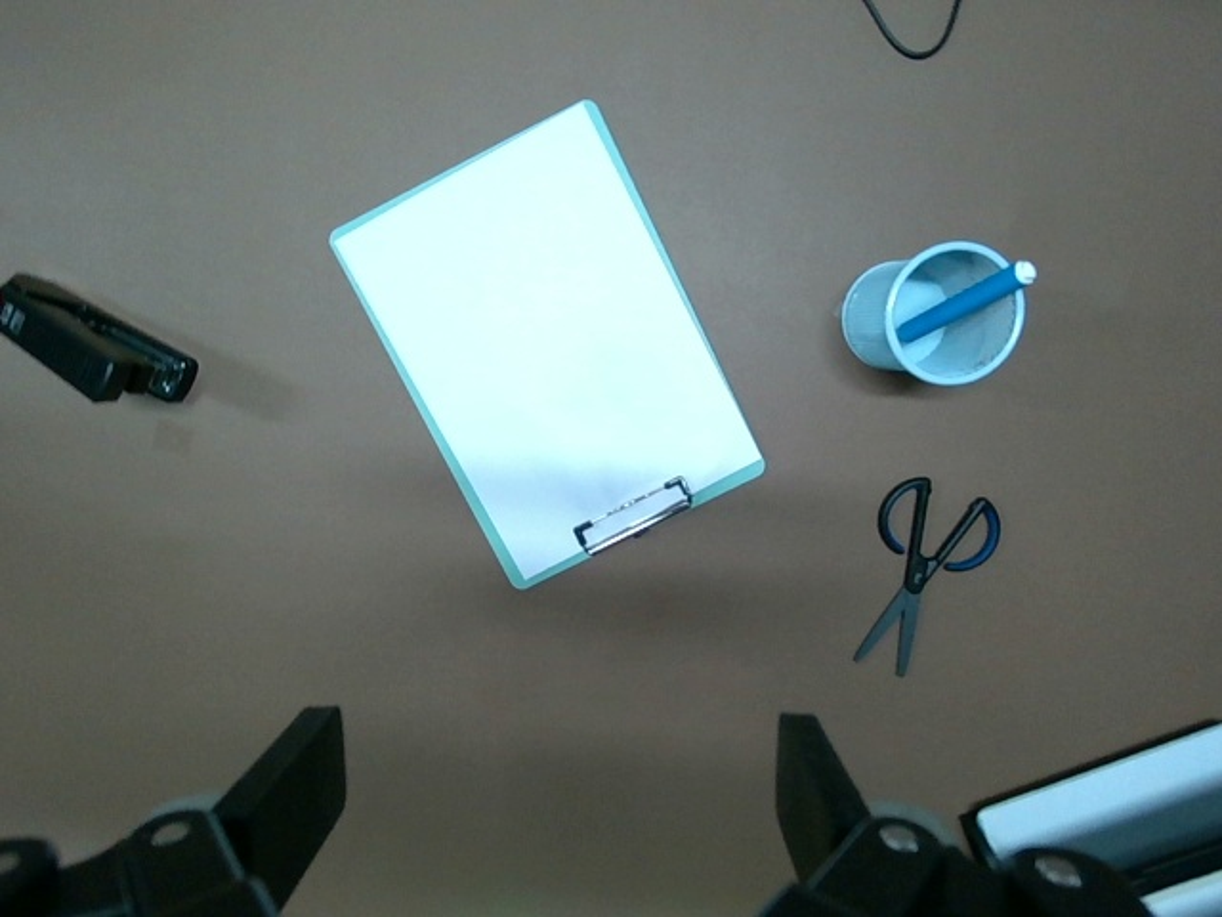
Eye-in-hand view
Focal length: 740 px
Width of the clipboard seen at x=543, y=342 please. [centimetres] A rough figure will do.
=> Width-wise, the clipboard seen at x=543, y=342 comes in at 22 centimetres.
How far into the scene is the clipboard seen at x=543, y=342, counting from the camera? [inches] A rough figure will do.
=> The clipboard seen at x=543, y=342 has a depth from the camera of 22 inches.
